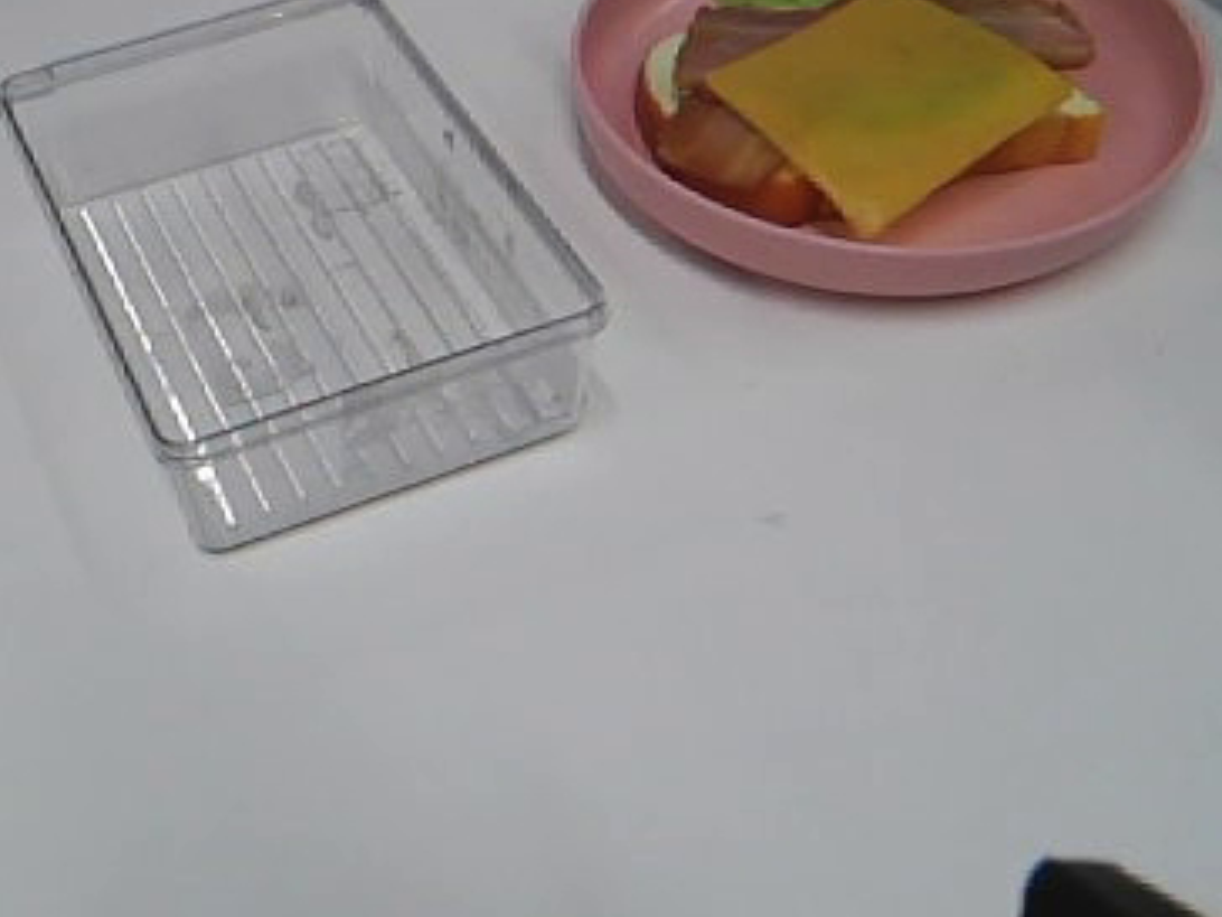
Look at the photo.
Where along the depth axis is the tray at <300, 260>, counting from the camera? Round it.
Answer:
About 55 centimeters from the camera.
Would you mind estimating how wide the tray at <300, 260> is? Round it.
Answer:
That'd be about 14 centimeters.
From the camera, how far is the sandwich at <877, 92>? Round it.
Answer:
Maybe 54 centimeters.
